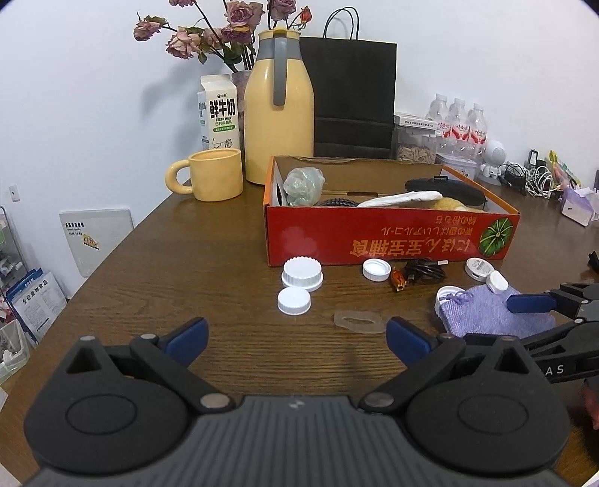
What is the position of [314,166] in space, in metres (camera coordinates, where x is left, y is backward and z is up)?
(-0.028, -0.462, 0.144)

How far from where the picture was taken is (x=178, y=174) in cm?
78.0

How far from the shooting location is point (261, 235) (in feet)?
1.186

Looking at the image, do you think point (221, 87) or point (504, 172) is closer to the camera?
point (221, 87)

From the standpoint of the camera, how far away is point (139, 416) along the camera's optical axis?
46mm

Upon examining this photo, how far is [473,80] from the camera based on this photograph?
0.578m

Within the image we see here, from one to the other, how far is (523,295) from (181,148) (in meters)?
0.857

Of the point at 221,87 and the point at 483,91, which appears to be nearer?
the point at 221,87

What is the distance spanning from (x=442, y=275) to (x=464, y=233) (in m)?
0.060

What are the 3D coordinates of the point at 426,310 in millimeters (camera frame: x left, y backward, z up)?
(-122, -240, -56)

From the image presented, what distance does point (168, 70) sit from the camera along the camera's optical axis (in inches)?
24.41

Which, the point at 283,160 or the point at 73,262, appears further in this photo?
the point at 73,262

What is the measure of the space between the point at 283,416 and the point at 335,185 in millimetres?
462

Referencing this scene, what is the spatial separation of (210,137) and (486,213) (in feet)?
1.752

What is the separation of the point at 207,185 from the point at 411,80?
603 mm

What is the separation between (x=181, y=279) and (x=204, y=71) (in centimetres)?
64.3

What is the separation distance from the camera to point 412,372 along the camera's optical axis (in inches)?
2.75

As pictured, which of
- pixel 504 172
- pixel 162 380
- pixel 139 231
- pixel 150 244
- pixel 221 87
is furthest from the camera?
pixel 504 172

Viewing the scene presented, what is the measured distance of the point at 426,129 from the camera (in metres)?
0.544

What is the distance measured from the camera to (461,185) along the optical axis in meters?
0.323

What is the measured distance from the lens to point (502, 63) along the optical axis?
20.70 inches

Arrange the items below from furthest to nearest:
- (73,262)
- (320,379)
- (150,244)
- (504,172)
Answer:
1. (73,262)
2. (504,172)
3. (150,244)
4. (320,379)

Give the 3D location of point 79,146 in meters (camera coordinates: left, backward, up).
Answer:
(0.783, -0.722, 0.374)
